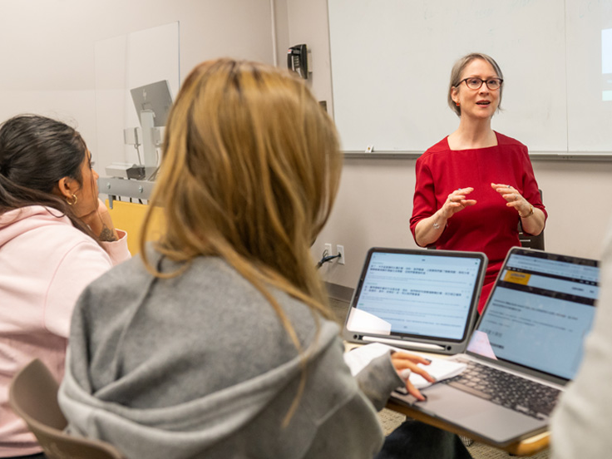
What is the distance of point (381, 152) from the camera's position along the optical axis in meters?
3.93

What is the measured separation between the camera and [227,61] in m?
0.96

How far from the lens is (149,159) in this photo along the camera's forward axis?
142 inches

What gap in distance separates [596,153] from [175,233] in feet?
7.79

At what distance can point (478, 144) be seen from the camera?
2262 millimetres

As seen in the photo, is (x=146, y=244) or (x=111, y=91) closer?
(x=146, y=244)

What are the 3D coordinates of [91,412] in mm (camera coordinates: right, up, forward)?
(-287, -245, 862)

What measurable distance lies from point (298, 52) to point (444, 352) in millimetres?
3400

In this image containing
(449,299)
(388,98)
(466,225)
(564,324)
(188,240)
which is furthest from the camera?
(388,98)

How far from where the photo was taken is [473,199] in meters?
2.16

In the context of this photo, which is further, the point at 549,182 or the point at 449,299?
the point at 549,182

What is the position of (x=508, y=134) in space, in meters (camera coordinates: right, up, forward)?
(1.02, 0.48, 3.15)

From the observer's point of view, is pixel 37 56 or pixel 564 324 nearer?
pixel 564 324

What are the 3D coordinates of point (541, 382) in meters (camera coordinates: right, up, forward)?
(0.46, -0.30, 1.21)

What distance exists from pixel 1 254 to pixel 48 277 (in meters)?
0.16

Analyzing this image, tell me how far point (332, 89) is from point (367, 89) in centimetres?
43

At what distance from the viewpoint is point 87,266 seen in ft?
4.70

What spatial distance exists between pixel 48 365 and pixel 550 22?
2500 mm

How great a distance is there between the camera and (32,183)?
1699 millimetres

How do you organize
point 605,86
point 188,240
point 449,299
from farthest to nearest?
point 605,86 > point 449,299 > point 188,240

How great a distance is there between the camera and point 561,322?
122 cm

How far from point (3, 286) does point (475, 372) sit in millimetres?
1051

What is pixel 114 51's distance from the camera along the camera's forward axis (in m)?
3.99
